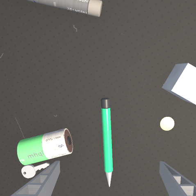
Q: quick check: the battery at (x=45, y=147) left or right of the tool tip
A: left
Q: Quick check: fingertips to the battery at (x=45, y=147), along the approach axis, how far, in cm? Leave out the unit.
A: 3.6
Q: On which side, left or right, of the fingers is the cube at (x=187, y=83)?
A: right
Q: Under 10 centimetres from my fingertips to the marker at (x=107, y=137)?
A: yes
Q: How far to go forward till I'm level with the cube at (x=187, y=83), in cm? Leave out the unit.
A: 3.5
